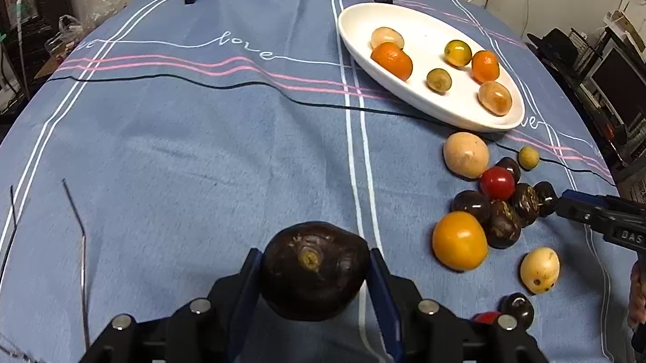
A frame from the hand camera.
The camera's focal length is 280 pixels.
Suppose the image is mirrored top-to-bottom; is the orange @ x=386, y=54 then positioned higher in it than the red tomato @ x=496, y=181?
no
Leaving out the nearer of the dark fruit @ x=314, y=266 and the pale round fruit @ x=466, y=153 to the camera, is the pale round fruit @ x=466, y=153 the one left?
yes
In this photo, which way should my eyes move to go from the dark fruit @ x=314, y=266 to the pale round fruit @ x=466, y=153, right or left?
right
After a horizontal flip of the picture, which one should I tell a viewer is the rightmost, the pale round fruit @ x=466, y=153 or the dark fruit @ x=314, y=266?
the dark fruit
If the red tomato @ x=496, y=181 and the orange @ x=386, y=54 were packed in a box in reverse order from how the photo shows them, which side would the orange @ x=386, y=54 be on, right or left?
right
